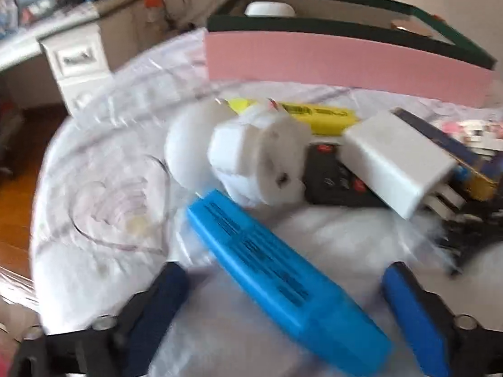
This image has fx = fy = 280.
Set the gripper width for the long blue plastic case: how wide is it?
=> 0.9 inches
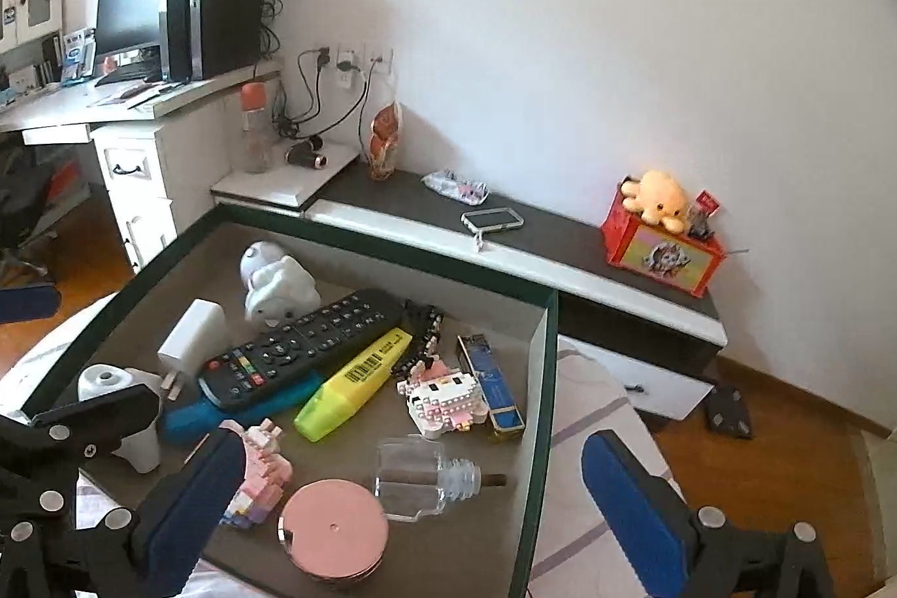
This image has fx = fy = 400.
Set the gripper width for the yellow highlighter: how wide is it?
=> 1.0 inches
